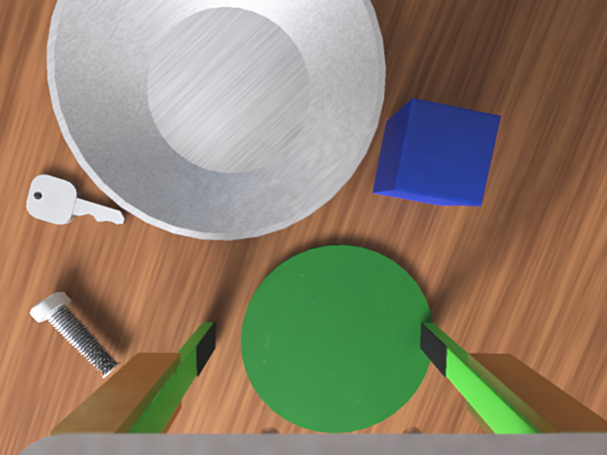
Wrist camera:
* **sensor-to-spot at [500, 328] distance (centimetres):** 17.3
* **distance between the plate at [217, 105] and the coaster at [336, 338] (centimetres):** 13.5
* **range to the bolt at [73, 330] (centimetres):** 15.3
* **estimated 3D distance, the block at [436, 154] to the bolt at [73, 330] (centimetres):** 18.9
